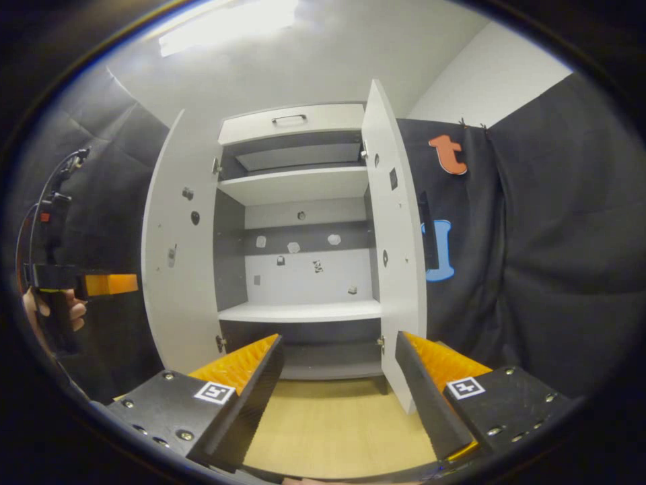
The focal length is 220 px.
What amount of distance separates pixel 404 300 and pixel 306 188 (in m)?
0.494

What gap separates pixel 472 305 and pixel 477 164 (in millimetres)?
726

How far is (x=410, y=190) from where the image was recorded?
292mm

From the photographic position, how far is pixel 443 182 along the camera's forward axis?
785mm

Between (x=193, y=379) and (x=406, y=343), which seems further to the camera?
(x=406, y=343)

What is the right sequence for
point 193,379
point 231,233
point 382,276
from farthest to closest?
point 231,233
point 382,276
point 193,379

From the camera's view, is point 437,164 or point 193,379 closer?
point 193,379

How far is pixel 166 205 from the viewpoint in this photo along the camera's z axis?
0.365m

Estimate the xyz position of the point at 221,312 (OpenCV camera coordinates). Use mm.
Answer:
(-293, 224, 540)

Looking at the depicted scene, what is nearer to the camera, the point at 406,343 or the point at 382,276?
the point at 406,343

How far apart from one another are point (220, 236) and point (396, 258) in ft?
1.649

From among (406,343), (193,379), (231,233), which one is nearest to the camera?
(193,379)

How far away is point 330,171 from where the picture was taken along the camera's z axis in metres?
0.560

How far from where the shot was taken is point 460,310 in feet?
2.388

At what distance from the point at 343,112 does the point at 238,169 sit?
42.9cm

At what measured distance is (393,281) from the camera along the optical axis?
38.5 centimetres

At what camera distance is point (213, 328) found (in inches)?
18.88

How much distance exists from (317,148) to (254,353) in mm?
690

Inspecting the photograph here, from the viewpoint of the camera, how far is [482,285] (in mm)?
720

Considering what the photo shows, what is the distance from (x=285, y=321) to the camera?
0.501m

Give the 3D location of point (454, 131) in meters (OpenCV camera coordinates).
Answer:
(0.634, -0.633, 0.785)

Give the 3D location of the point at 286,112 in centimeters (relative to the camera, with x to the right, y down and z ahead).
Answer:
(-11.9, -45.8, 55.6)

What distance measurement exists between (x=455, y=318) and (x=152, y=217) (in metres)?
1.072
